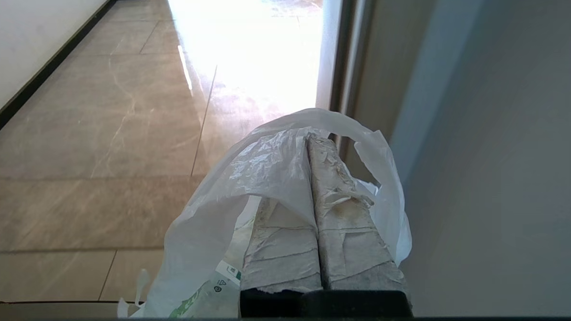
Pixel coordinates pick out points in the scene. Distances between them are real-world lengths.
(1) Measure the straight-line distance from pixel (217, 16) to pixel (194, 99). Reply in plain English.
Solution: Roughly 84.6 cm.
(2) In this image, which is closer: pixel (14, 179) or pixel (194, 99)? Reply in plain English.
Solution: I'd say pixel (14, 179).
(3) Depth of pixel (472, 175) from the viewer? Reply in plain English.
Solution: I'd estimate 42.5 cm.
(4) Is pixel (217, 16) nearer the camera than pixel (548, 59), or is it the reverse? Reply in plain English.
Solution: It's pixel (548, 59).
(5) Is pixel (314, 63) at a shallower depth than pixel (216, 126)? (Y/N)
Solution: N
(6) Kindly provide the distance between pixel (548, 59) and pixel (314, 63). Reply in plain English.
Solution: They're about 121.2 cm apart.
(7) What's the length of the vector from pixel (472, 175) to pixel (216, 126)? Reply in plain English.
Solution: It's about 88.0 cm.
